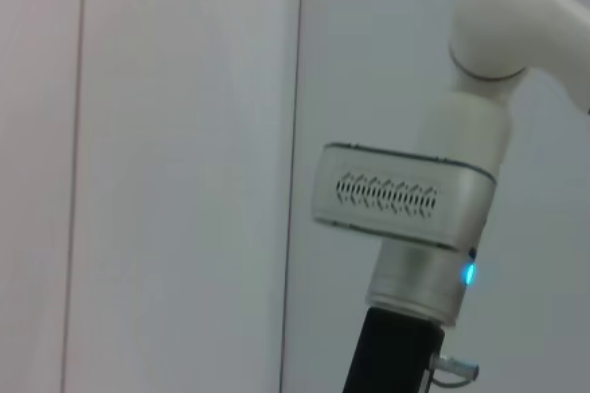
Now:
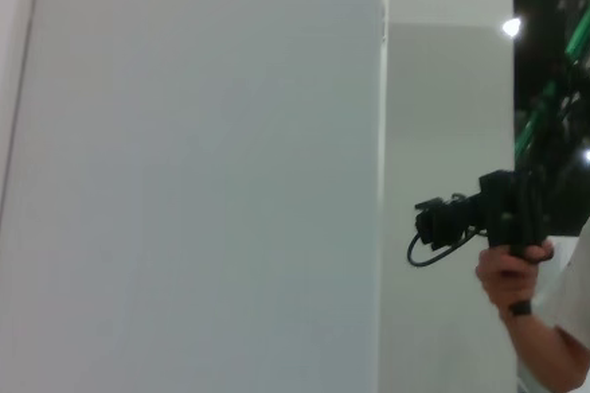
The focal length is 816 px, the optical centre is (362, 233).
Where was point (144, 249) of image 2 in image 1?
[417, 28]
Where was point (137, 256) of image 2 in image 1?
[412, 34]
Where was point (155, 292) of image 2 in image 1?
[428, 66]
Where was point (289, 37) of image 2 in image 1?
out of view
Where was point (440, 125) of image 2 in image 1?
out of view
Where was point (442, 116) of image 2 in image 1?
out of view
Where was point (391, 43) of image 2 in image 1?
out of view
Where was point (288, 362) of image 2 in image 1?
[548, 124]
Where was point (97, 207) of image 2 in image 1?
out of view
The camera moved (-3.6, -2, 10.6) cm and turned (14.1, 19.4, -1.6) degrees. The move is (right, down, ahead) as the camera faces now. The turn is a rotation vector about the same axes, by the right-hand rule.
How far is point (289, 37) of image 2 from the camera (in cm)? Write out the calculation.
In image 1: out of view, so can't triangulate
Depth ~ 89.4 cm
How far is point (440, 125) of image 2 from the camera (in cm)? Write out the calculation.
In image 1: out of view, so can't triangulate
Depth ~ 213.1 cm
